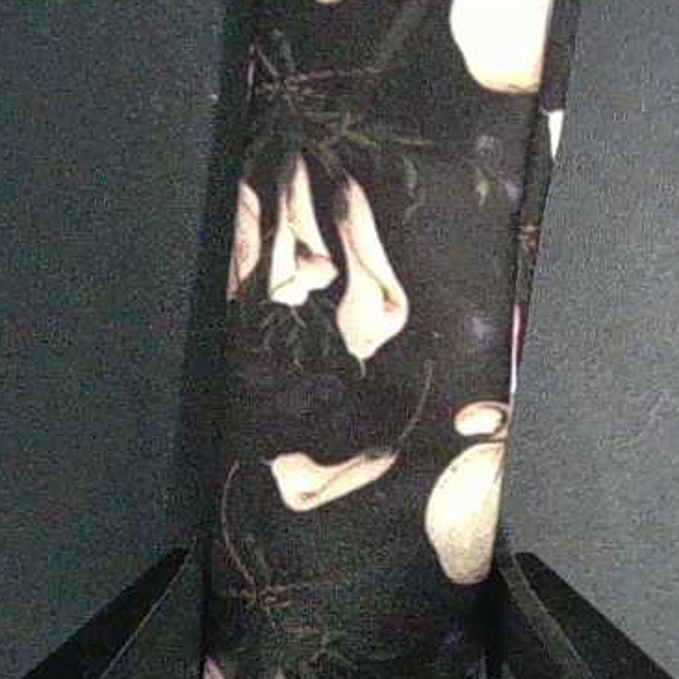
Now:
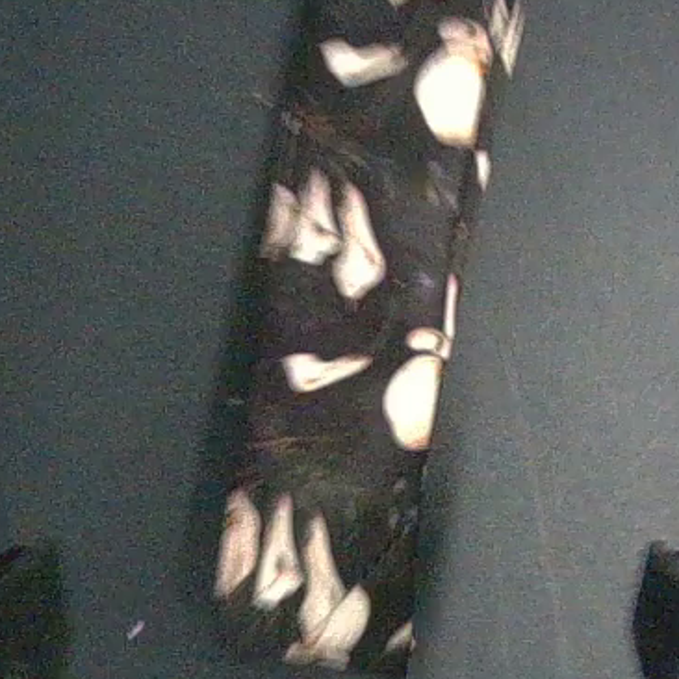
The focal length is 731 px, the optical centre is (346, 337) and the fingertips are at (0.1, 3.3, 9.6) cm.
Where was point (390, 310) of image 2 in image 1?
[425, 378]
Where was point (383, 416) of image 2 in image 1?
[421, 545]
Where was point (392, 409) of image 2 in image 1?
[433, 531]
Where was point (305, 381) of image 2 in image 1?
[300, 496]
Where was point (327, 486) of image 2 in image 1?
[342, 653]
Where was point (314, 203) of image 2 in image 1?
[299, 212]
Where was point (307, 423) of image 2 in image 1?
[305, 563]
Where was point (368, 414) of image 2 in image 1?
[398, 544]
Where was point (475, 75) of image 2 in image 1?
out of view
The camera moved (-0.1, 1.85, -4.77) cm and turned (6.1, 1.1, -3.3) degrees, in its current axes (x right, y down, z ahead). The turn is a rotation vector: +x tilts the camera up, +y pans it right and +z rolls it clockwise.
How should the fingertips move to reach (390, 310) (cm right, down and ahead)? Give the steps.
Match in image 1: (425, 378)
Lens distortion: small
With the camera's turn undone = (425, 378) rotated by (-6.1, -1.1, 3.3) degrees = (407, 461)
Shift in y = 461 - 310 = 151 px
Pixels from centre = 461 - 337 = 124 px
Depth = (focal length * move down - pixels from centre * move ahead) / shift = (731 * 1.85 - 124 * (-4.77)) / 151 = (1352.35 - (-591.48)) / 151 = 1943.83 / 151 = 12.9 cm
Right of the camera = (x - centre x) * depth / focal length = (390 - 346) * 12.9 / 731 = 0.8 cm
Down from the camera = (y - centre y) * depth / focal length = (310 - 337) * 12.9 / 731 = -0.5 cm
Offset = (right, down, depth) - fingertips = (0.8, -0.5, 12.9) - (0.1, 3.3, 9.6) = (0.7, -3.8, 3.3) cm
Between the fingers? no
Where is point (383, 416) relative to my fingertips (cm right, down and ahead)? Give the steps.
Match in image 1: (421, 545)
Lens distortion: small
With the camera's turn undone = (421, 545) rotated by (-6.1, -1.1, 3.3) degrees = (395, 635)
Shift in y = 635 - 416 = 219 px
Pixels from centre = 635 - 337 = 298 px
Depth = (focal length * move down - pixels from centre * move ahead) / shift = (731 * 1.85 - 298 * (-4.77)) / 219 = (1352.35 - (-1421.46)) / 219 = 2773.81 / 219 = 12.7 cm
Right of the camera = (x - centre x) * depth / focal length = (383 - 346) * 12.7 / 731 = 0.6 cm
Down from the camera = (y - centre y) * depth / focal length = (416 - 337) * 12.7 / 731 = 1.4 cm
Offset = (right, down, depth) - fingertips = (0.6, 1.4, 12.7) - (0.1, 3.3, 9.6) = (0.5, -1.9, 3.1) cm
Between the fingers? no
